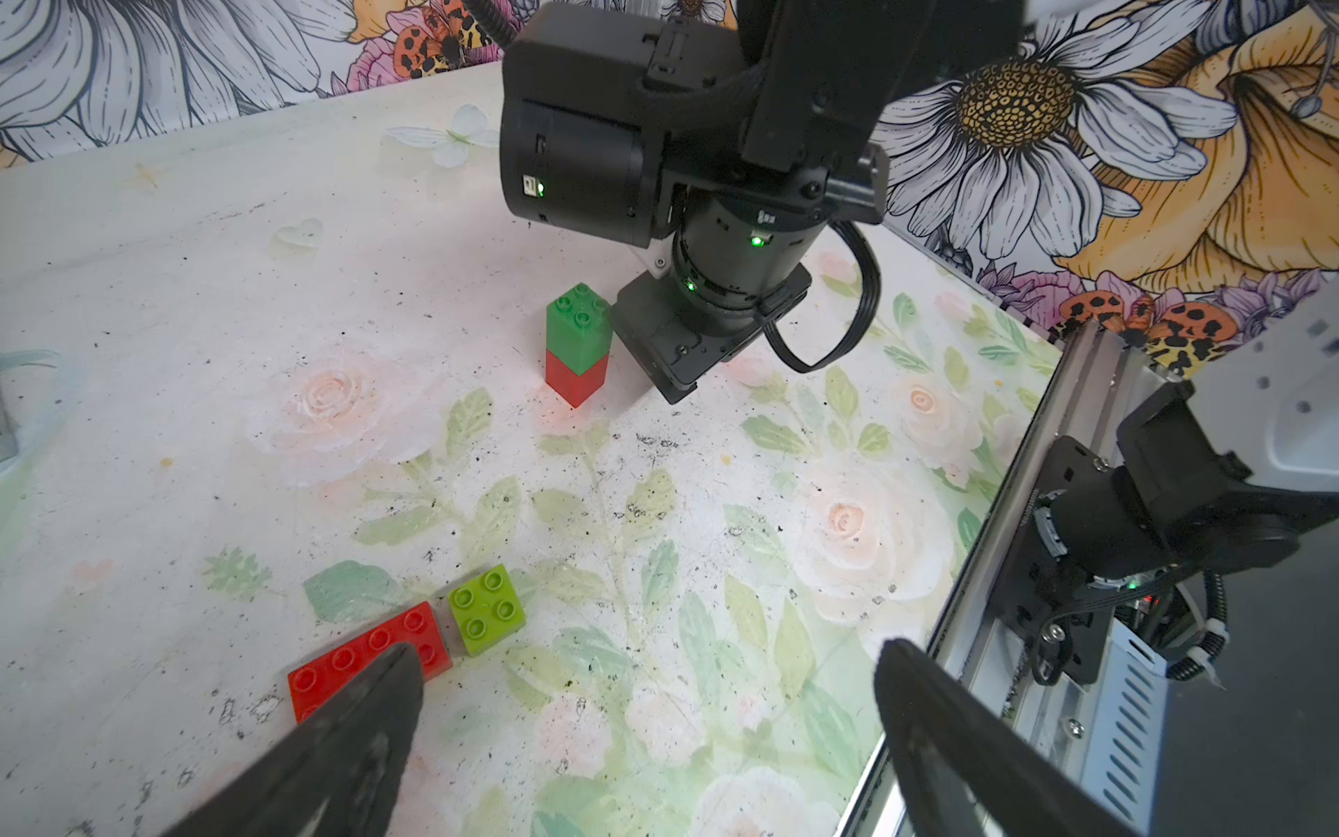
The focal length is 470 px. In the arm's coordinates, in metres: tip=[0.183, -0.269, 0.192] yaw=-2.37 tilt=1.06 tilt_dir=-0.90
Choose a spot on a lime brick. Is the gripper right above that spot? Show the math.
Lime brick: pixel (486, 612)
Spot straight below the gripper: (591, 711)
Offset right in the picture ≈ -0.059 m
Offset up in the picture ≈ 0.040 m
Picture right, in the arm's axes = (cos(yaw), sin(yaw)) = (cos(-2.37), sin(-2.37)) = (-0.717, -0.697)
Picture up, in the arm's axes = (-sin(yaw), cos(yaw)) = (0.697, -0.717)
Move = offset right × picture right + offset up × picture up = -0.059 × (-0.717, -0.697) + 0.040 × (0.697, -0.717) = (0.070, 0.012) m
New position = tip + move = (0.183, -0.269) + (0.070, 0.012) = (0.253, -0.257) m
Distance to move = √(0.070² + 0.012²) = 0.071 m
Lined up (within 0.02 m)? 0.071 ≥ 0.02, so no
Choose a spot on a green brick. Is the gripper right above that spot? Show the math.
Green brick: pixel (577, 322)
Spot straight below the gripper: (591, 711)
Offset right in the picture ≈ -0.028 m
Offset up in the picture ≈ 0.188 m
Picture right, in the arm's axes = (cos(yaw), sin(yaw)) = (cos(-2.37), sin(-2.37)) = (-0.717, -0.697)
Picture up, in the arm's axes = (-sin(yaw), cos(yaw)) = (0.697, -0.717)
Move = offset right × picture right + offset up × picture up = -0.028 × (-0.717, -0.697) + 0.188 × (0.697, -0.717) = (0.151, -0.115) m
New position = tip + move = (0.183, -0.269) + (0.151, -0.115) = (0.334, -0.384) m
Distance to move = √(0.151² + (-0.115)²) = 0.190 m
Lined up (within 0.02 m)? 0.190 ≥ 0.02, so no
